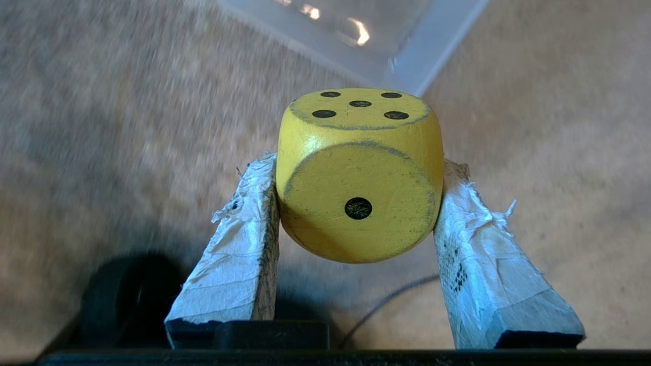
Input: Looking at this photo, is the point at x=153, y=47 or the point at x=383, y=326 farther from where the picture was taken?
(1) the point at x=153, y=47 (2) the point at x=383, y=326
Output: (2)
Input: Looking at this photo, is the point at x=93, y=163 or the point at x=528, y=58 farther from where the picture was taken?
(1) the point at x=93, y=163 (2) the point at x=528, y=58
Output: (1)
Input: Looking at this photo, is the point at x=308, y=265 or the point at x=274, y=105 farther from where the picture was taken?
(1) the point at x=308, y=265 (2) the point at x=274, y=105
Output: (1)
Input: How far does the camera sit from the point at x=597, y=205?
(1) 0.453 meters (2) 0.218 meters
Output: (1)
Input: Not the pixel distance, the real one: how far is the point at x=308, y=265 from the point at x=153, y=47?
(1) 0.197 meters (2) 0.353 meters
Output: (2)
